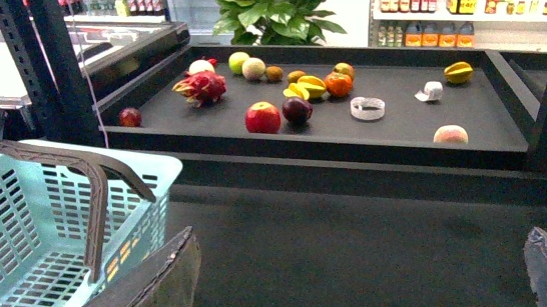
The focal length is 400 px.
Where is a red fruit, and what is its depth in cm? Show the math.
Pixel: (203, 87)
Opposite edges: (181, 94), (224, 82)
Span in the image = sqrt((224 - 181)^2 + (94 - 82)^2) = 45 px
Physical span: about 13.2 cm
Distance = focal length * physical span / span in the image = 400 * 13.2 / 45 = 117.3 cm
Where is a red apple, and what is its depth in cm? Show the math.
Pixel: (261, 117)
Opposite edges: (245, 117), (280, 117)
Span in the image = 280 - 245 = 35 px
Physical span: about 8.6 cm
Distance = focal length * physical span / span in the image = 400 * 8.6 / 35 = 98.3 cm
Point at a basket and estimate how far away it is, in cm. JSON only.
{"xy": [76, 227], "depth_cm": 67.0}
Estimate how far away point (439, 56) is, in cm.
141.5
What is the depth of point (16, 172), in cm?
62.8
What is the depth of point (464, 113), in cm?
111.9
